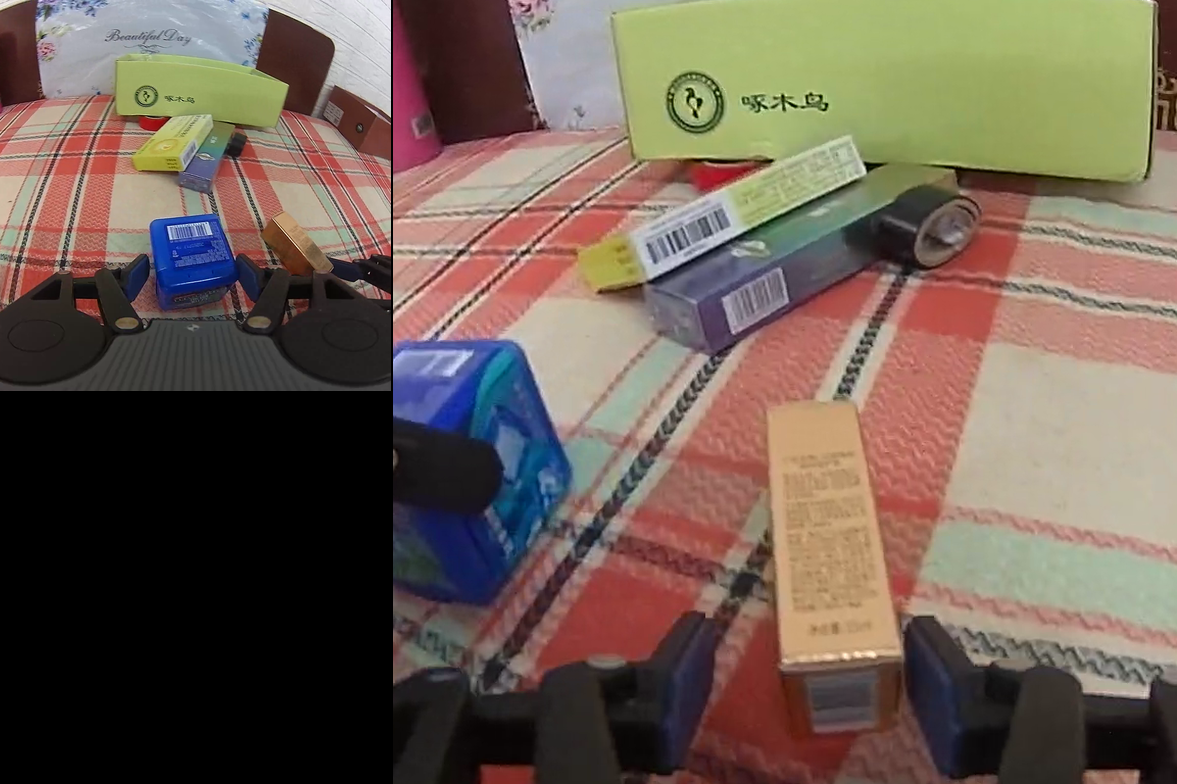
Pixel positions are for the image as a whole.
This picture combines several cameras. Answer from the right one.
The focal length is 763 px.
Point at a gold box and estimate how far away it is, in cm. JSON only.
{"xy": [830, 542], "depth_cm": 14.6}
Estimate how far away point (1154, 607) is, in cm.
17.1
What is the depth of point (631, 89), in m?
0.374
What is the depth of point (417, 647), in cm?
18.4
